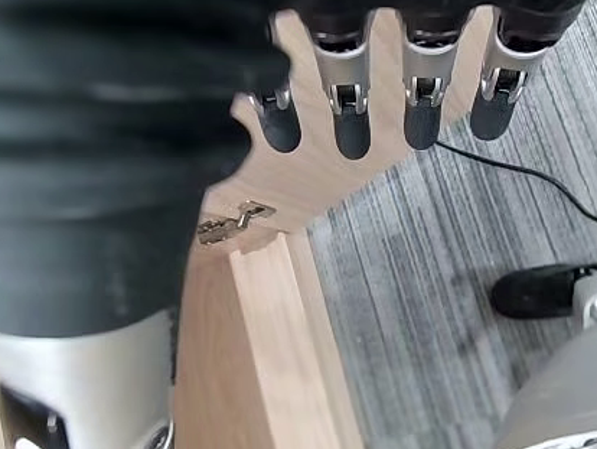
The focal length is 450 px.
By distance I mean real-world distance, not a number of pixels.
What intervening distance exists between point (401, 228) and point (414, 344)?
0.552 feet

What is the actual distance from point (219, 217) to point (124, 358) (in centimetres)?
53.0

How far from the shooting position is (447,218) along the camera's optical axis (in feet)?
2.063

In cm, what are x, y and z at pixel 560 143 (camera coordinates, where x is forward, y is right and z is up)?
(56.7, 33.7, 10.4)

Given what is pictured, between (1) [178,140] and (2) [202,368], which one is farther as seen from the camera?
(2) [202,368]

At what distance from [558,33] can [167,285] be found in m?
0.115

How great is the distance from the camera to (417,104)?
17.3 centimetres

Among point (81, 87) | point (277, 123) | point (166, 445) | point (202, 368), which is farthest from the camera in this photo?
point (202, 368)

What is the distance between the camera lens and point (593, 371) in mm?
228

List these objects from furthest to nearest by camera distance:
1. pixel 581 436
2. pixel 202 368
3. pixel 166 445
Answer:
pixel 202 368 → pixel 581 436 → pixel 166 445

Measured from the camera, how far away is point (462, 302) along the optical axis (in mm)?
605

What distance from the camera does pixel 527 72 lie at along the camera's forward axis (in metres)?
0.137

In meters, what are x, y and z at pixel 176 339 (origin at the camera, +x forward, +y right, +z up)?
(0.063, -0.016, -0.016)

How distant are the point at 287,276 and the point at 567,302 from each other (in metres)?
0.368

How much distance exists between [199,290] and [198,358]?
0.106 metres

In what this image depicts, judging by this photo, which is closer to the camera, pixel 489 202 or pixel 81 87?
pixel 81 87

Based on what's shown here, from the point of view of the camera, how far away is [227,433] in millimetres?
679

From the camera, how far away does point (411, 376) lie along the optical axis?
24.73 inches

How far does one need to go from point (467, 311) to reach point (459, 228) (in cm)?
11.4

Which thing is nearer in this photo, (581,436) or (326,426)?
(581,436)

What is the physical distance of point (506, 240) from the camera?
58.6 centimetres

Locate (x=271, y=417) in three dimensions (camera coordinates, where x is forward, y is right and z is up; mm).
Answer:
(644, -37, -278)

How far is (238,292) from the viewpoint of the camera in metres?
0.699
